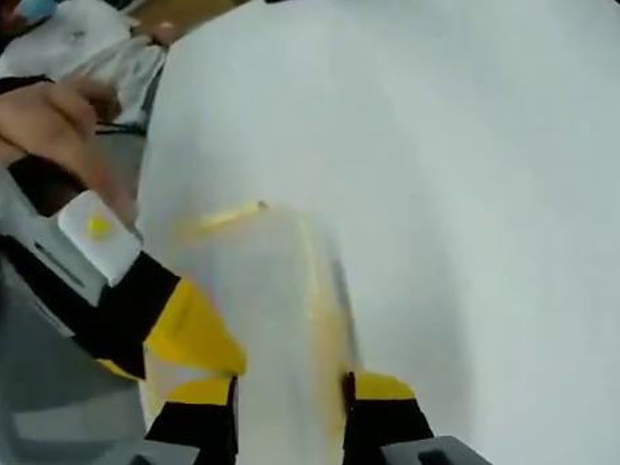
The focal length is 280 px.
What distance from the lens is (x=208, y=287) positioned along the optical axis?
225mm

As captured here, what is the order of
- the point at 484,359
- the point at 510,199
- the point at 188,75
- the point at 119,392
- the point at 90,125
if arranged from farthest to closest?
the point at 188,75 > the point at 119,392 > the point at 510,199 > the point at 484,359 > the point at 90,125

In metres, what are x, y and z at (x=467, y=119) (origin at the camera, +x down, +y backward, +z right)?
(-0.097, -0.201, 0.136)

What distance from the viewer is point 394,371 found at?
0.165 meters

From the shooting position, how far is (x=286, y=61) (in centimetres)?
28.6

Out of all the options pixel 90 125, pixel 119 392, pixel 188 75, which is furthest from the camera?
pixel 188 75

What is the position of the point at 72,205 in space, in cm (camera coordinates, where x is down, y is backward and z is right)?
(-0.8, -5.9, -6.7)

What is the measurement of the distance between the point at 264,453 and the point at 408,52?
39.2cm

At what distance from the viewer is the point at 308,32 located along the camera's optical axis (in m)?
0.296

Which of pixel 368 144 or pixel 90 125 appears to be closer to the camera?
pixel 90 125

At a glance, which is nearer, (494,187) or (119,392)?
(494,187)

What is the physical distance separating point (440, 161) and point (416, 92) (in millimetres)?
76

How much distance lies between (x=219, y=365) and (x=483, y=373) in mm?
165

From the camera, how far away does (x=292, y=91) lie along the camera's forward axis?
10.44 inches

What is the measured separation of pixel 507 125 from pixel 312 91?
0.188 m

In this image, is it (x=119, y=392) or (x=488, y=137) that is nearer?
(x=488, y=137)

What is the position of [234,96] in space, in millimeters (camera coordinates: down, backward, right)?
(-159, -292, -85)

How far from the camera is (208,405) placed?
0.072m

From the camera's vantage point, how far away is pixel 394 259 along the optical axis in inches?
7.42

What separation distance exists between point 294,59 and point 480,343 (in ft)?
1.081

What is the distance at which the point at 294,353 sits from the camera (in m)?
0.188

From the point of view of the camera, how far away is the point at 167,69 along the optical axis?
1.260 ft

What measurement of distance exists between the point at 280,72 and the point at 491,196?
249 mm
